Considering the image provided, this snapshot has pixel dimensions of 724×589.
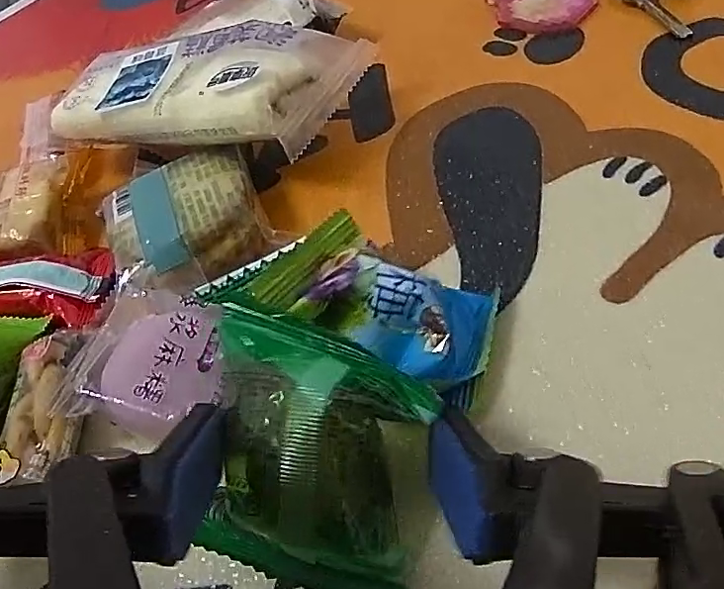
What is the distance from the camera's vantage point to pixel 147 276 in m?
0.209

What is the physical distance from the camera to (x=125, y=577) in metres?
0.067

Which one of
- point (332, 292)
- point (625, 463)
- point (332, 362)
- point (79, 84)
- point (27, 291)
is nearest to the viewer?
point (332, 362)

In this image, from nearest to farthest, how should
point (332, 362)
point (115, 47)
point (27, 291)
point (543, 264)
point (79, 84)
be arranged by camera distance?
point (332, 362)
point (543, 264)
point (27, 291)
point (79, 84)
point (115, 47)

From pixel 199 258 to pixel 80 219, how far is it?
76mm

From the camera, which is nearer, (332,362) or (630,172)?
(332,362)

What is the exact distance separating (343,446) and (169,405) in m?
0.061

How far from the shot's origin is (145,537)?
0.309ft

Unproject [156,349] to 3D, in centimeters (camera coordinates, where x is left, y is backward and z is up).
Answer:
(5.3, -18.7, -1.5)

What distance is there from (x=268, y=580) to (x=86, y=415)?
3.14 inches

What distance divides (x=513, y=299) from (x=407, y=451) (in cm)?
5.3

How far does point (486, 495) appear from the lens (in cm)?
10.0

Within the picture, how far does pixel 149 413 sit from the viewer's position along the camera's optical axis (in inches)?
7.00

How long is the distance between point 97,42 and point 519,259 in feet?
1.055

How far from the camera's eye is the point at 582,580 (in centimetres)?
6.9

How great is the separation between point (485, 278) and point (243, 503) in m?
0.100

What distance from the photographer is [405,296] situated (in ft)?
0.581

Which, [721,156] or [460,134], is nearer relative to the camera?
[721,156]

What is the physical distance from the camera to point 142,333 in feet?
0.625

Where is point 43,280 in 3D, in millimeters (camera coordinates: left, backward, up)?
(107, -234, 4)

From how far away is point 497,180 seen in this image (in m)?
0.231

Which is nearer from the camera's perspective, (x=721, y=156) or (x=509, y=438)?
(x=509, y=438)

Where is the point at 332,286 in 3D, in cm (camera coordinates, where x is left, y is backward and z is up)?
(0.7, -18.4, 0.2)
